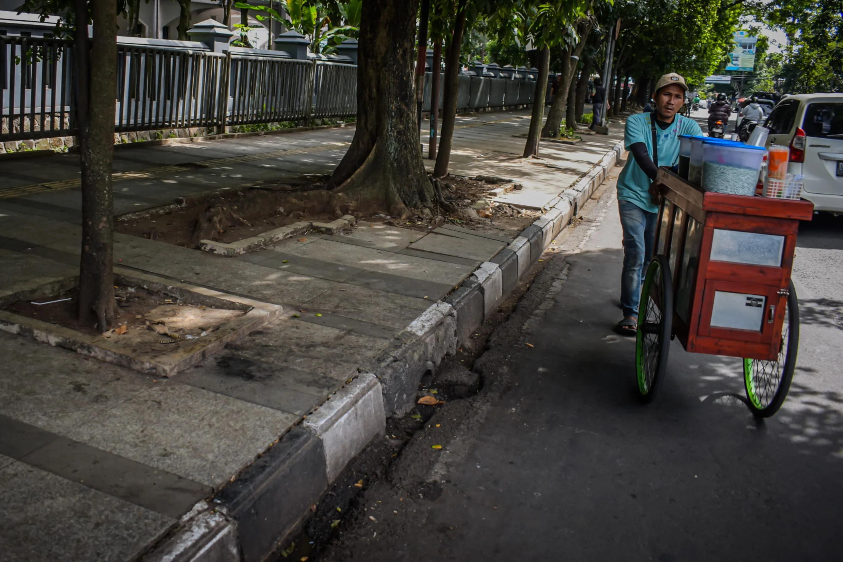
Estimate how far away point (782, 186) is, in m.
3.791
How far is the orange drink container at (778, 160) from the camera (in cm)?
376.8
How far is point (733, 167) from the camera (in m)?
3.822
